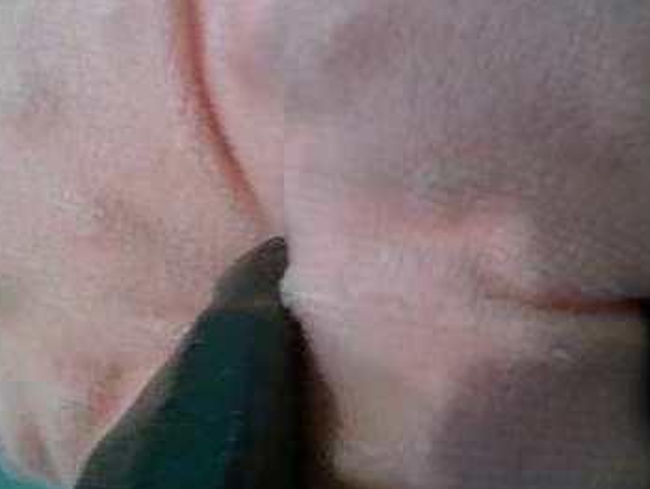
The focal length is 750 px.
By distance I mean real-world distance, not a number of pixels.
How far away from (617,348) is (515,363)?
10mm

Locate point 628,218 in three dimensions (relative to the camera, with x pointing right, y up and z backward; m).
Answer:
(0.028, 0.002, -0.066)

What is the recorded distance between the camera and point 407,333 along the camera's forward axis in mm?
70

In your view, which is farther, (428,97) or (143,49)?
(143,49)

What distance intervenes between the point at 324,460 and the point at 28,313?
0.175 feet

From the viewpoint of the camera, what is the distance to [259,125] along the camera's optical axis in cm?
9.0

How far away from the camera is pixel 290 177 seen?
0.262ft

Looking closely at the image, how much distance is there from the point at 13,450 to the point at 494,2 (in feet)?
0.296

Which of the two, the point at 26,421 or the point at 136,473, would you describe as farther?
the point at 26,421

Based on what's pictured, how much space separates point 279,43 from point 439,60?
0.020 metres

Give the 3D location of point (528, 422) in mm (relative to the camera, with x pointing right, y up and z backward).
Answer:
(19, -16, -67)

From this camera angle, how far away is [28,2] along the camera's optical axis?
0.108m

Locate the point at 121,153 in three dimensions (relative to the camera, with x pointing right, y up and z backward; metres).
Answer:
(-0.026, 0.012, -0.101)

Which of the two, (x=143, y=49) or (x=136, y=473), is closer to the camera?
(x=136, y=473)

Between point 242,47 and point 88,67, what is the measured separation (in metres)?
0.027

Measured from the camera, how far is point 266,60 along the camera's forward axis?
0.272ft

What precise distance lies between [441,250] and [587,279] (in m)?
0.014

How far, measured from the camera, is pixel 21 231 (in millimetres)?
107

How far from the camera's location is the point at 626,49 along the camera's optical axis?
6.4cm

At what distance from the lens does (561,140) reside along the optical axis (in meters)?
0.065

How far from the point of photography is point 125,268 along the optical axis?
102 mm
